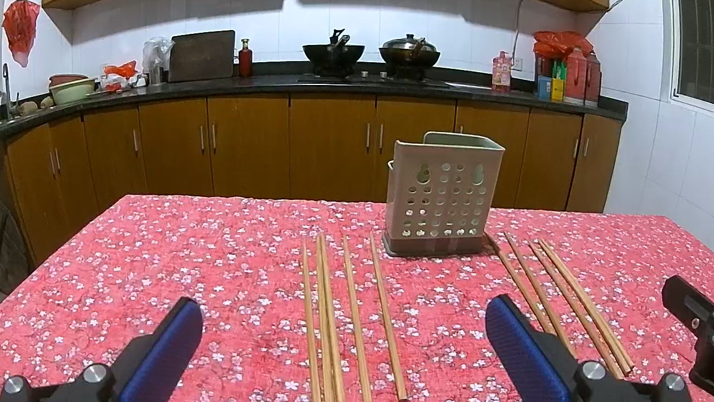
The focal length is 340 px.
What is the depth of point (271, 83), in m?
1.45
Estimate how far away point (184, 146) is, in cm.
145.7
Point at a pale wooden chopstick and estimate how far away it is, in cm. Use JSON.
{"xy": [308, 303], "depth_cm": 32.1}
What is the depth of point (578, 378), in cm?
6.2
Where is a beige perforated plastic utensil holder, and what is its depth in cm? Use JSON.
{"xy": [441, 180], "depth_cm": 37.8}
